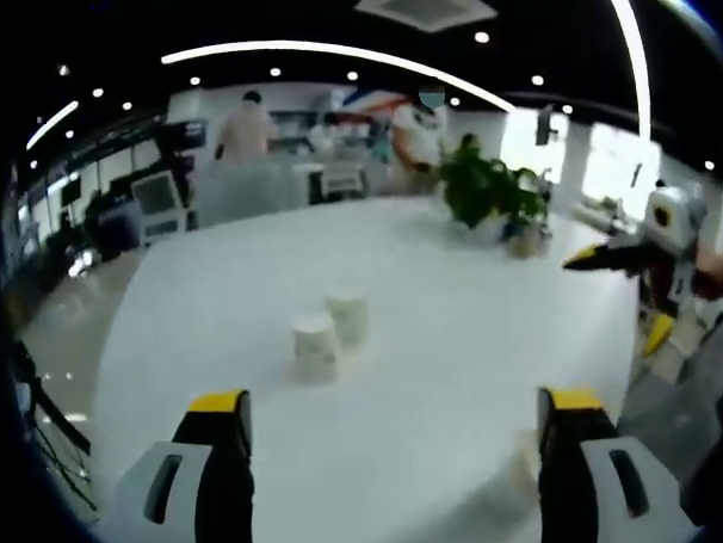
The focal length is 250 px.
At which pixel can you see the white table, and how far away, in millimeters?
(434,349), 357 millimeters

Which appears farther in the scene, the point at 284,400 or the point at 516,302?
the point at 516,302

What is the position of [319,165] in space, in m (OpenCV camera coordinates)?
(-0.502, -1.212, 2.709)

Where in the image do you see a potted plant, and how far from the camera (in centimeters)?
(488, 193), 62.8 centimeters

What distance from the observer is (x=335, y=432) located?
0.240 meters

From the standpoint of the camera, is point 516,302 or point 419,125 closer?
point 516,302

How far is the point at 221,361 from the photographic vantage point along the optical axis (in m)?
0.323

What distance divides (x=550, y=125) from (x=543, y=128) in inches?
4.40

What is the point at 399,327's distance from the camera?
404 millimetres

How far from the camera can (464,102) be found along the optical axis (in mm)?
4647

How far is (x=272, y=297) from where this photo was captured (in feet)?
1.550

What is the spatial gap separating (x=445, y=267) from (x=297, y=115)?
4.771 meters

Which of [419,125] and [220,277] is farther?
[419,125]

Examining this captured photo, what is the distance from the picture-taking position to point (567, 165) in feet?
10.890

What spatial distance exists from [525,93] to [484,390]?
5154 mm

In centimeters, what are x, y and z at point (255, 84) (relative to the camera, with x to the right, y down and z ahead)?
(-204.6, -345.1, 344.2)

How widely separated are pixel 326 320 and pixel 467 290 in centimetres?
33.8

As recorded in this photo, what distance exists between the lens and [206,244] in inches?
29.03

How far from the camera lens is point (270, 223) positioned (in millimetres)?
898
